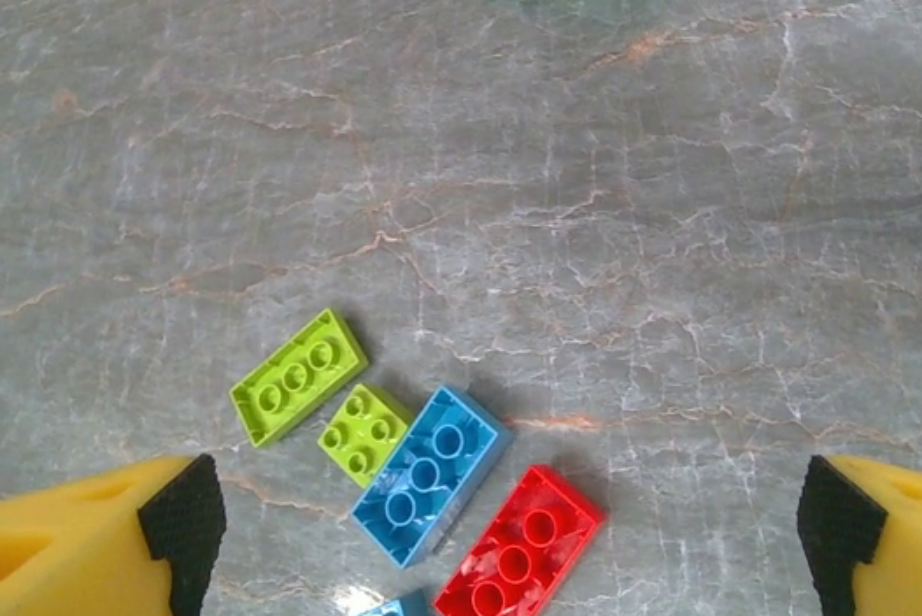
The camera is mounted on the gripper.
To keep clear of the smaller lime green brick at (363, 432), which way should the gripper head, left or right, from the camera's view?
Answer: right
If the image is covered over from the bottom upward, is the smaller lime green brick at (363, 432) hidden before the red loose brick at (517, 560)?
Answer: no
If I drag the red loose brick at (517, 560) straight away from the smaller lime green brick at (363, 432), which way does it move in the image, left or right?
Answer: right
Moving your eyes upward from the bottom of the picture, which do you hit first: the red loose brick at (517, 560) or the smaller lime green brick at (363, 432)?
Answer: the red loose brick
